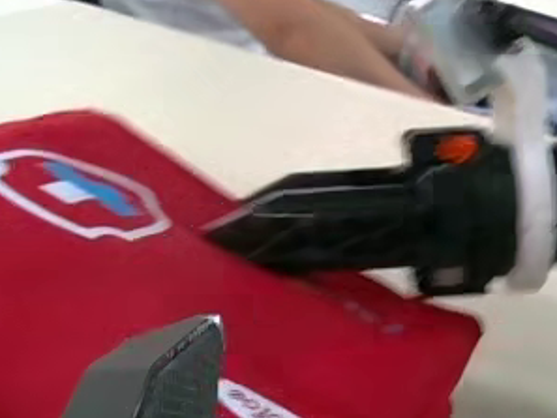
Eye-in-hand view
In camera coordinates, point (12, 302) has a depth of 0.203 meters.
Relative to the camera, point (45, 171) sits at a depth of 0.269 meters.
The camera depth at point (402, 300) is 0.256 meters.
Comparing how far point (379, 347) and point (501, 135) are from the camera, the farther is point (501, 135).
